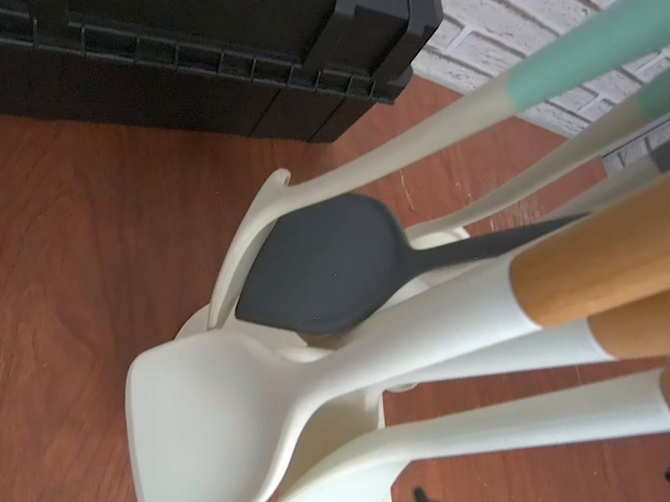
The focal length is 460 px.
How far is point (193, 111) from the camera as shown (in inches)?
14.90

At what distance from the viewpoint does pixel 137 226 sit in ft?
1.167

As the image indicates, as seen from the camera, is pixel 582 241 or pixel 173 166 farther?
pixel 173 166

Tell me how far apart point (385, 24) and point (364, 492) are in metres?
0.303

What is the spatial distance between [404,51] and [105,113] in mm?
245

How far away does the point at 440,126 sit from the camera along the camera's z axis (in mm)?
146

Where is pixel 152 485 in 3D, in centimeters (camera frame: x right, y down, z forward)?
(-9.8, 11.7, 23.3)

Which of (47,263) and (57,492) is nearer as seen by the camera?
(57,492)

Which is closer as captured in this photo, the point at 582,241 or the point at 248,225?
the point at 582,241

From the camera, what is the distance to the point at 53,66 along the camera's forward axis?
0.286 meters

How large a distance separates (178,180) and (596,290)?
0.351 m

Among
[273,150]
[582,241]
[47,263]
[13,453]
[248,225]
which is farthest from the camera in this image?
[273,150]

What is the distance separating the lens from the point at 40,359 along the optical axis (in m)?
0.290

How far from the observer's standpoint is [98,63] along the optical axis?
0.965 ft

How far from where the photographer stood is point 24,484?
265 millimetres

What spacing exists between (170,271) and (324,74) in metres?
0.195

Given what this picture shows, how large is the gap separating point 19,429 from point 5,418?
0.010 meters

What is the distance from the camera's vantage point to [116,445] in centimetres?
29.8

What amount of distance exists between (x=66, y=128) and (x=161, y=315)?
6.34 inches

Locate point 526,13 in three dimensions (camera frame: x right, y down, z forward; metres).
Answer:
(0.248, -0.291, 0.630)

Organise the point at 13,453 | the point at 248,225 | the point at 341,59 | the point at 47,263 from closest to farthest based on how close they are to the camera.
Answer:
the point at 248,225
the point at 13,453
the point at 47,263
the point at 341,59

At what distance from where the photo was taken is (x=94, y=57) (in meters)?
0.282

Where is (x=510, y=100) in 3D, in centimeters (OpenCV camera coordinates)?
(4.7, -3.8, 12.9)
